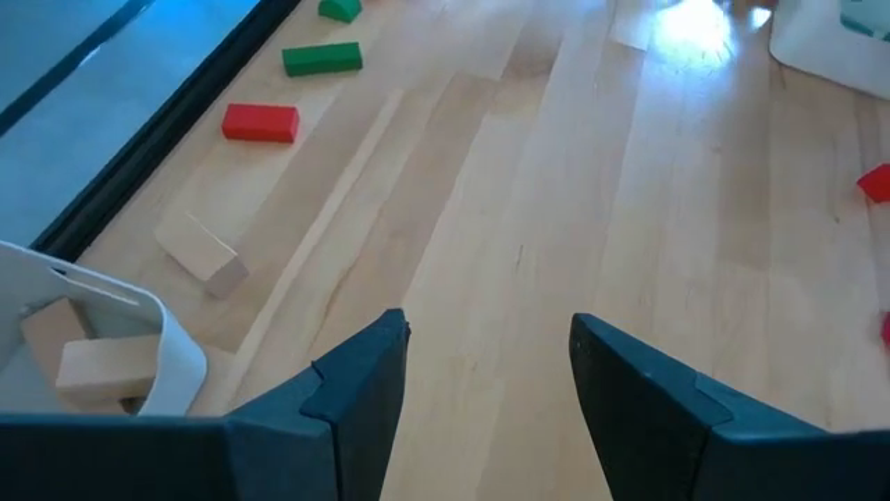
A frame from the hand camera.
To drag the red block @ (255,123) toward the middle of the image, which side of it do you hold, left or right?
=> right
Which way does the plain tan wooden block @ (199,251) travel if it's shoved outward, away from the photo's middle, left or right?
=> left
